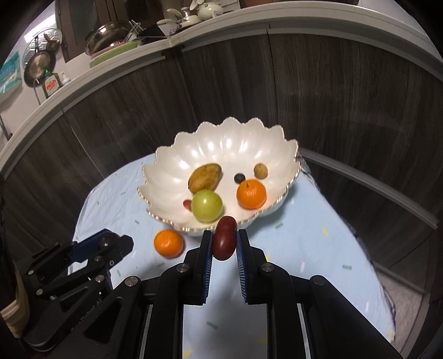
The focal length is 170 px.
Operator: What is the depth value of the spot at (361, 203)?
A) 253 mm
B) 172 mm
C) 372 mm
Robot: C
Operator: Does the spot at (166, 72) or the spot at (262, 137) sit farther from the camera?
A) the spot at (262, 137)
B) the spot at (166, 72)
Robot: B
Operator: What's the range from the camera to the spot at (90, 237)?
A) 223 mm
B) 128 mm
Robot: B
Operator: what depth is the spot at (93, 113) at
A) 375 mm
B) 687 mm
Robot: A
Operator: Would the spot at (303, 72) be farther from the viewpoint than the spot at (311, 113)?
A) Yes
B) No
Robot: B
